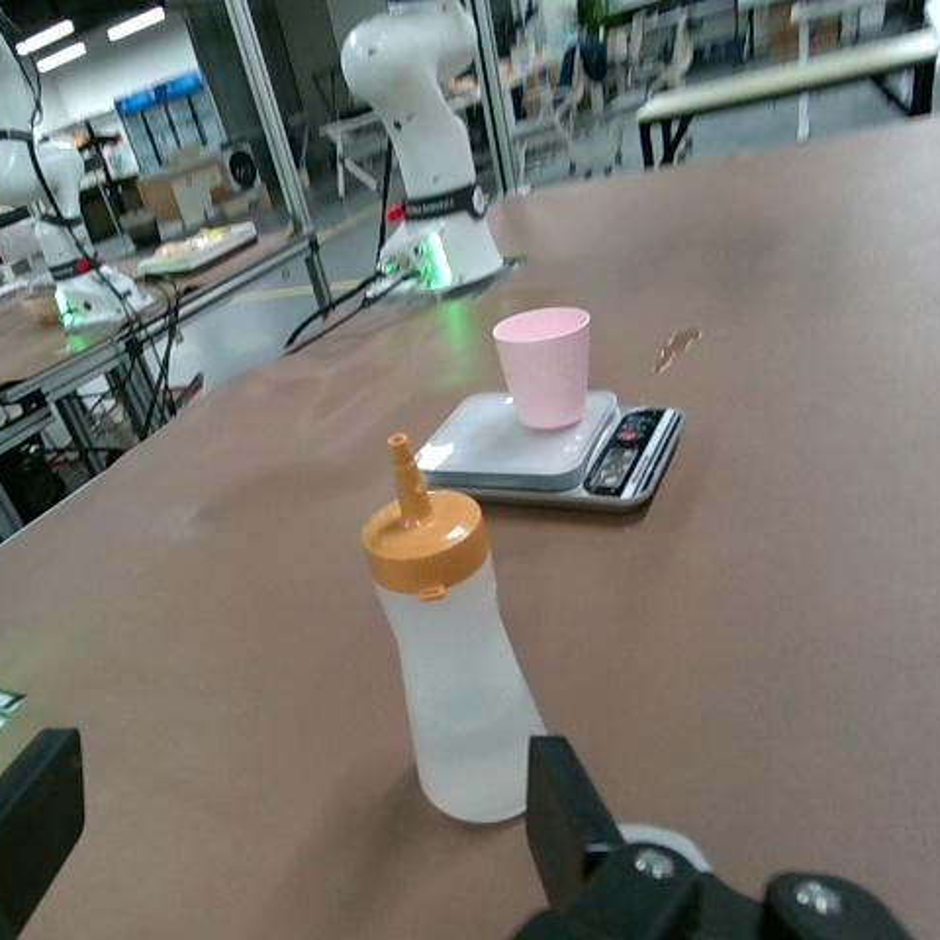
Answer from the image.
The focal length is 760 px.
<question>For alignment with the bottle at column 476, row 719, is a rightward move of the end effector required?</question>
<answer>yes</answer>
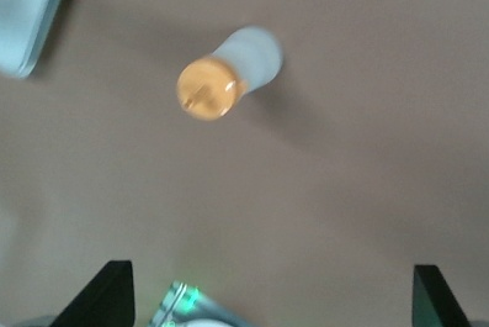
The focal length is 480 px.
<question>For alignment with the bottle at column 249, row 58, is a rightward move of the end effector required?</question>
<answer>no</answer>
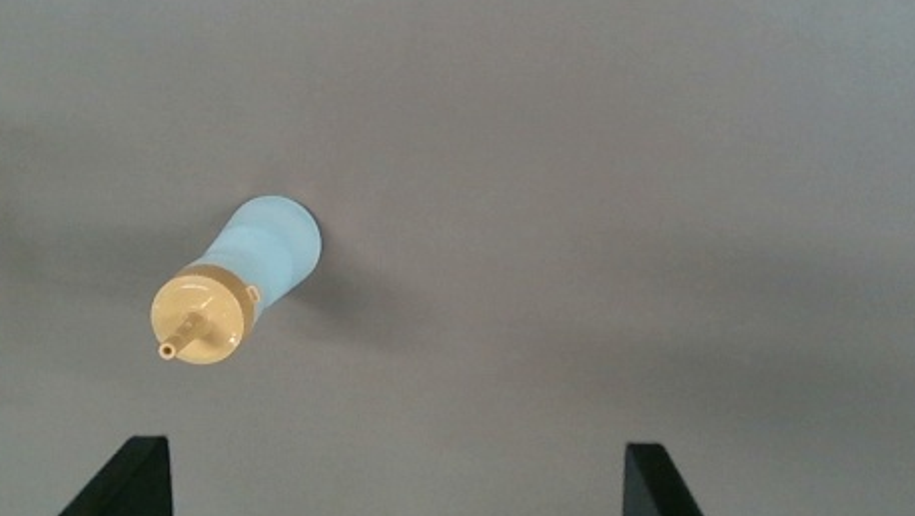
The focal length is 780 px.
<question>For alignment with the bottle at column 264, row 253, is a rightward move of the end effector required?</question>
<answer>no</answer>
